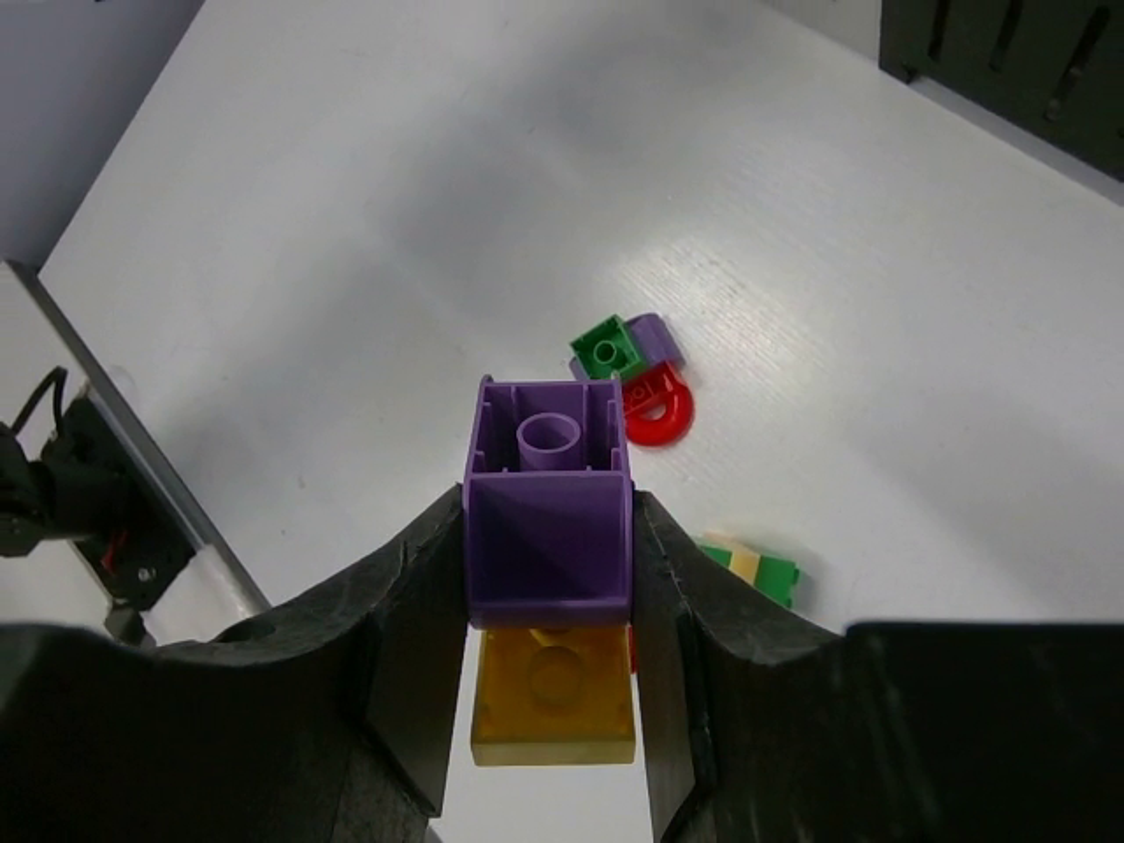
The breadth of the purple brick at 548,483 is about 3 cm.
Comparing the yellow brick at 552,685 with the green brick at 606,352, the nearer to the camera is the yellow brick.
The purple brick at 548,483 is at a depth of 13 cm.
